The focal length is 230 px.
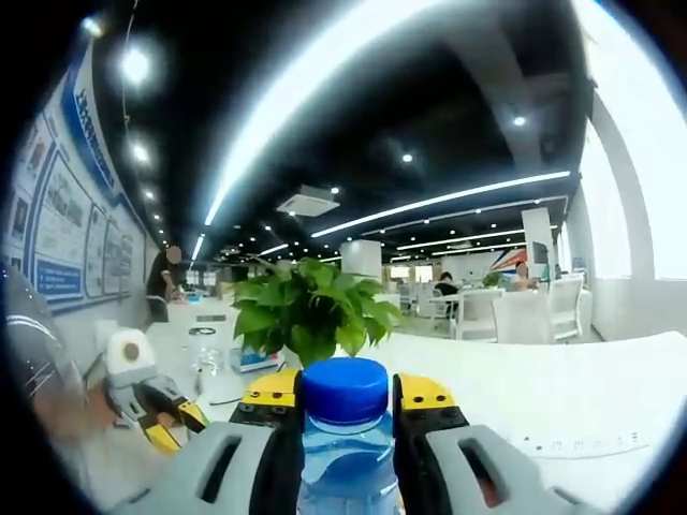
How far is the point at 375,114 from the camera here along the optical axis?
83.10 inches

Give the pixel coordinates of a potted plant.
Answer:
[309,311]

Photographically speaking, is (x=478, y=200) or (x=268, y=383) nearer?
(x=268, y=383)

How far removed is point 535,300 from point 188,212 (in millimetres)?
5483

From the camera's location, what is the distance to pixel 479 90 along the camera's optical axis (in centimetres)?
152.0

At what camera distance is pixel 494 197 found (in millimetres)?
3667

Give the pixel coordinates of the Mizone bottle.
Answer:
(342, 472)

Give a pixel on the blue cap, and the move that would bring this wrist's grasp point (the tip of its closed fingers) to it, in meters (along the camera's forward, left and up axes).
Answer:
(344, 391), offset (-0.048, 0.015, 0.006)

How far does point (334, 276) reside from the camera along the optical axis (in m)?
0.44

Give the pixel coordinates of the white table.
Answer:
[558,391]

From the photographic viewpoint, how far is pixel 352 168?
10.339 feet

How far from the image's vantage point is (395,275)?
5196mm

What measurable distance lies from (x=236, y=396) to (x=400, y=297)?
15.686 feet

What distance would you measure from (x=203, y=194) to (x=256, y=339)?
409.1 cm

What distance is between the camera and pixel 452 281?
3917mm

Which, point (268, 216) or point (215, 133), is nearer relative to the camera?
point (215, 133)

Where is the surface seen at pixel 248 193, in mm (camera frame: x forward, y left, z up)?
(3681, 1889, 1296)

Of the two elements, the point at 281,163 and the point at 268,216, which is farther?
the point at 268,216

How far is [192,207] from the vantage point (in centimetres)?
365.5

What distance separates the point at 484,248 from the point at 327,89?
4664 millimetres

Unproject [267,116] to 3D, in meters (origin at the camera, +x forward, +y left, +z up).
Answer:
(1.949, 0.916, 1.604)
